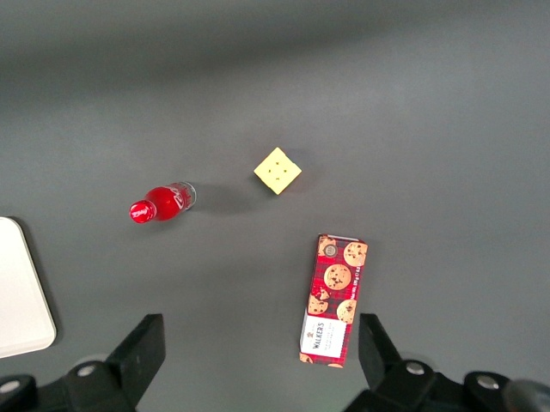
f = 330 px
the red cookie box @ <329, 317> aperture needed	3 inches
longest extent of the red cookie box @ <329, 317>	10 inches
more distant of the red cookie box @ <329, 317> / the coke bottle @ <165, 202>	The red cookie box
